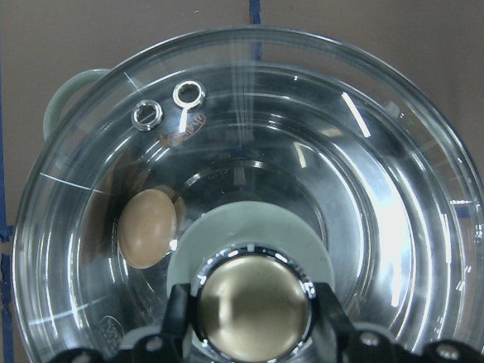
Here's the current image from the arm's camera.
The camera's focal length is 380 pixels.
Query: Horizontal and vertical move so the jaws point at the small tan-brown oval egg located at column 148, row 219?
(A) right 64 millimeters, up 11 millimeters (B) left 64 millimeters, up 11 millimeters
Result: (B) left 64 millimeters, up 11 millimeters
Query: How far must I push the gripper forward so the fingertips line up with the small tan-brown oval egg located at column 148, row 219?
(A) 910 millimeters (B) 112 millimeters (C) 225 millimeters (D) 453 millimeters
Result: (B) 112 millimeters
